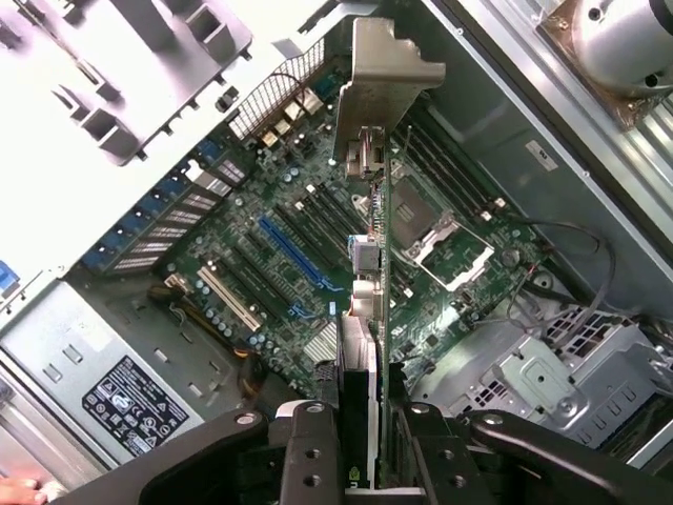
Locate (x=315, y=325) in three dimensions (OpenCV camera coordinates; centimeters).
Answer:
(-2.1, 7.3, 44.4)

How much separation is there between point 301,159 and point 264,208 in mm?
65

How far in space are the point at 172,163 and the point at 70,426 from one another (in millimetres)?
203

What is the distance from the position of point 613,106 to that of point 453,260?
0.261 metres

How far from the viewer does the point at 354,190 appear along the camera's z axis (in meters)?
0.441

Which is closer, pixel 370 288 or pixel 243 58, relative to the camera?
pixel 370 288

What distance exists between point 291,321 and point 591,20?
1.505 ft

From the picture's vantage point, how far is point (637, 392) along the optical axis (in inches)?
14.95

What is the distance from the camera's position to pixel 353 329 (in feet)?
0.476

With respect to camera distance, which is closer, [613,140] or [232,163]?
[232,163]

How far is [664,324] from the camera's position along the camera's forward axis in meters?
0.372

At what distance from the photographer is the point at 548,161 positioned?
0.324 meters

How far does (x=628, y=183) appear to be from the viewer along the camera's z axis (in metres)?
0.484

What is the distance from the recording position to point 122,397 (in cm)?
29.7

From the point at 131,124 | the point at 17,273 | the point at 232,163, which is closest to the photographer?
the point at 17,273

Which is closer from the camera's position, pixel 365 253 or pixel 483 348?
pixel 365 253

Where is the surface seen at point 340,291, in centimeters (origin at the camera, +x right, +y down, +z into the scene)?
(0.5, 3.7, 44.4)

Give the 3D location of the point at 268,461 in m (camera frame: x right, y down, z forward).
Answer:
(-0.016, 0.048, 0.097)

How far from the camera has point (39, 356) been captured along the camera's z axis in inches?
11.59

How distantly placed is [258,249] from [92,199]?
197mm

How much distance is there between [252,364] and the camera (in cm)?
38.3

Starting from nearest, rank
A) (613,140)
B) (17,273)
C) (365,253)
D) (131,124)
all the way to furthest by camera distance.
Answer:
(365,253), (17,273), (131,124), (613,140)

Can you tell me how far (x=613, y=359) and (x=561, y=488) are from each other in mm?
361
